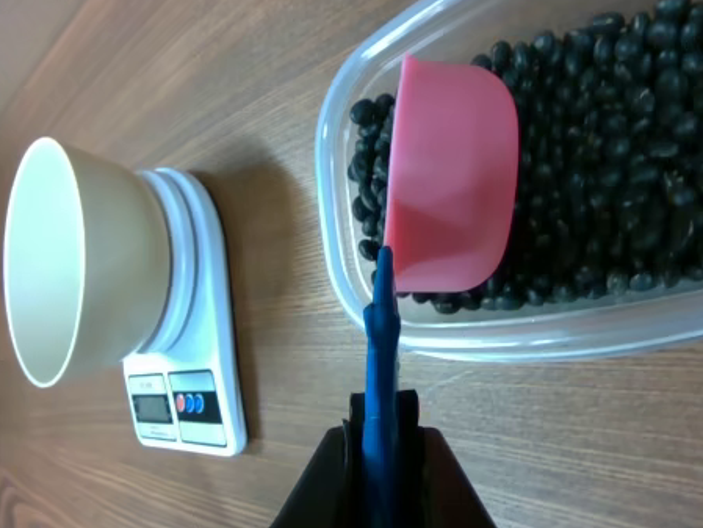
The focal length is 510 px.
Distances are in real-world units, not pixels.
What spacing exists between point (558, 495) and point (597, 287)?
10.4 centimetres

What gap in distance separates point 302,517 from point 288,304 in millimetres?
272

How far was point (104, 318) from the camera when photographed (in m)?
0.32

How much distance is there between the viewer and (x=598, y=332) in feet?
0.43

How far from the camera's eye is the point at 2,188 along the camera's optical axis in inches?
32.60

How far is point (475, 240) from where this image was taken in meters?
0.14

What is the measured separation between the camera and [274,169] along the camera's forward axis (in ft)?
1.13

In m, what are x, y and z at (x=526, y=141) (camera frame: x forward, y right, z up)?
(0.181, 0.064, 0.044)

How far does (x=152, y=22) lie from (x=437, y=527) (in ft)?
1.69

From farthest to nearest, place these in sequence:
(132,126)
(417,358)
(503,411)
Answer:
(132,126)
(417,358)
(503,411)

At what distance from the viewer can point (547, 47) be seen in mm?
171

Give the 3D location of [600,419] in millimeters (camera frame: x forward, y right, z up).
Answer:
(196, 100, -62)

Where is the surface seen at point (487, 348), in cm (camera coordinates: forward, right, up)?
(15.8, 4.3, -2.7)

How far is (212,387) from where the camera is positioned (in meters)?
0.36

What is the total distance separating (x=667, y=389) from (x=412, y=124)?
138 mm

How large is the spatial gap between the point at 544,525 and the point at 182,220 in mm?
286

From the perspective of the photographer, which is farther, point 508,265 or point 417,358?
point 417,358

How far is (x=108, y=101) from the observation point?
538 mm

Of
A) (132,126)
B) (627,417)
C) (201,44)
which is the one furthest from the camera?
(132,126)

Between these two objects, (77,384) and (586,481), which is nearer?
(586,481)

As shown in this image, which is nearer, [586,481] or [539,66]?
[539,66]

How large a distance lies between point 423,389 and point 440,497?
19.6 cm

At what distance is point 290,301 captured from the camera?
1.090 feet
